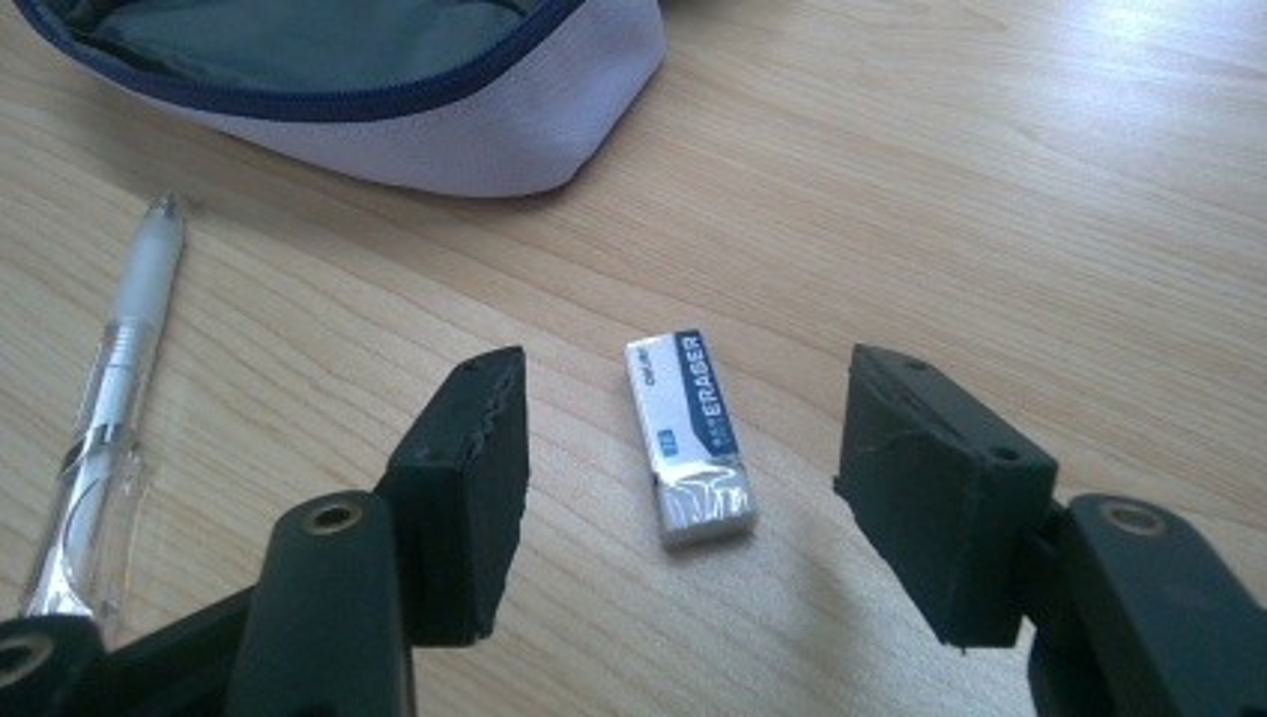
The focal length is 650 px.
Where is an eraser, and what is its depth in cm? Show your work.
Location: (688, 434)
Edge pixels: (670, 333), (711, 535)
Size in the image = √((711 - 670)² + (535 - 333)²) = 206 px
Real size ≈ 4.3 cm
Distance from the camera = focal length × real size / size in the image = 650 × 4.3 / 206 = 13.6 cm
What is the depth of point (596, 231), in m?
0.176
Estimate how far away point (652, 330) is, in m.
0.156
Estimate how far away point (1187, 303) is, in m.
0.147
